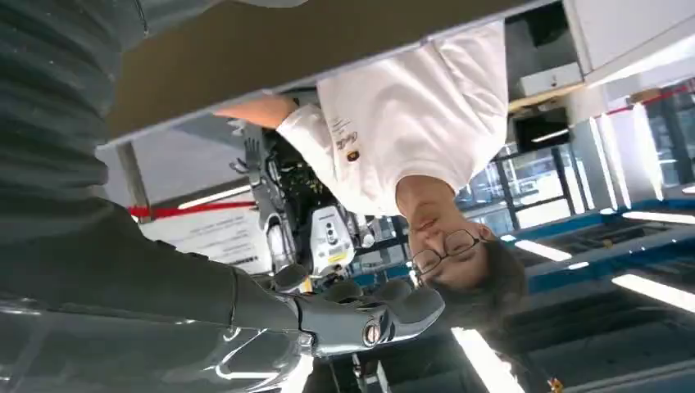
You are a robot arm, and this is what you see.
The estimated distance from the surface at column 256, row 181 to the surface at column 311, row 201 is 0.356m.
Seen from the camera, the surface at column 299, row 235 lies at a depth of 2.140m.
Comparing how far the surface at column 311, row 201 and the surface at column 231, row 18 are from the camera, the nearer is the surface at column 231, row 18.
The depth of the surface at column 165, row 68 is 0.251m.
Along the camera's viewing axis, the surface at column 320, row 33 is 0.227m out.
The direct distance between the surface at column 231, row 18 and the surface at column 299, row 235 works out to 1.930m.
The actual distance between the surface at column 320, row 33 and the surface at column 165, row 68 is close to 0.116m.
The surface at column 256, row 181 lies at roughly 2.110m from the camera.
